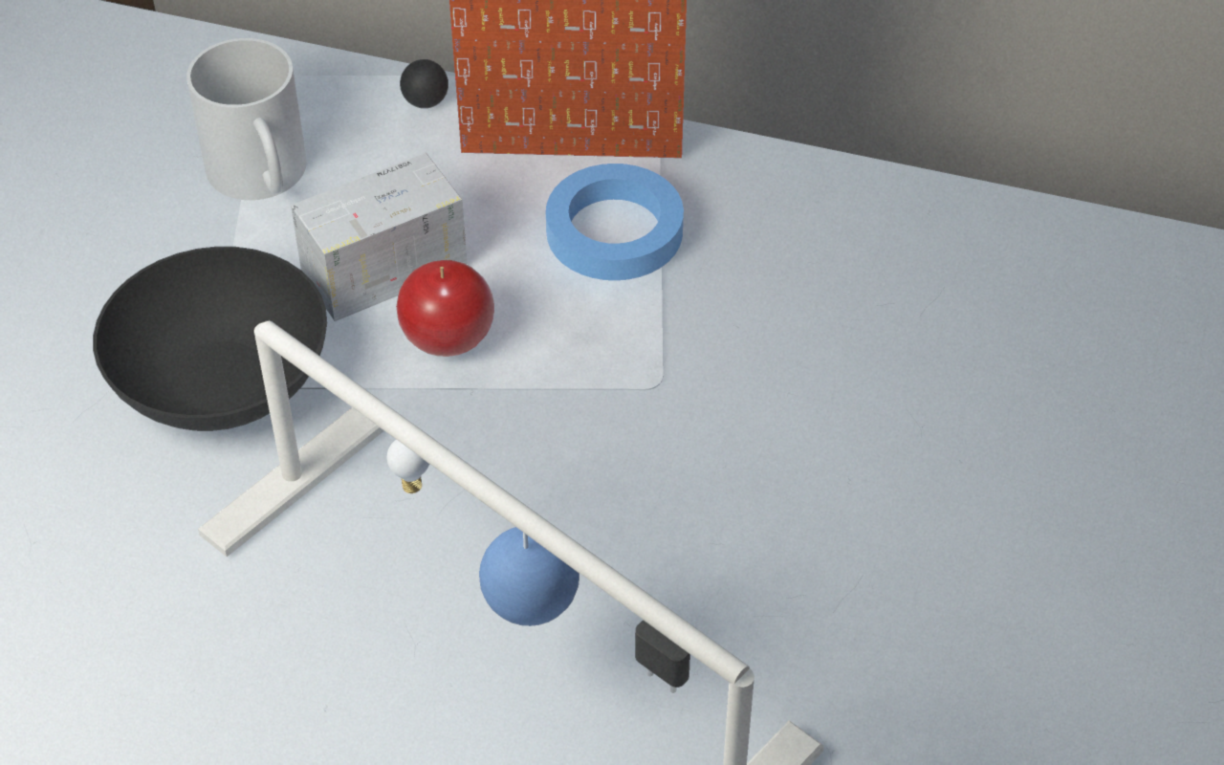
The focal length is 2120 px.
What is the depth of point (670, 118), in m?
1.79
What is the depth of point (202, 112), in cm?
173.2
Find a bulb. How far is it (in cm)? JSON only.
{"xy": [406, 467], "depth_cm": 141.1}
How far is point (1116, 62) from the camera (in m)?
2.01
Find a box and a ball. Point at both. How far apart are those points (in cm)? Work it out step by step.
Box: at (378, 233), depth ≈ 165.7 cm
Ball: at (424, 83), depth ≈ 183.6 cm
Offset in the image plane ≈ 14.4 cm
Depth offset = 183.6 - 165.7 = 17.9 cm
Straight-line distance = √(offset in the image plane² + depth offset²) = √(14.4² + 17.9²) = 23.0 cm
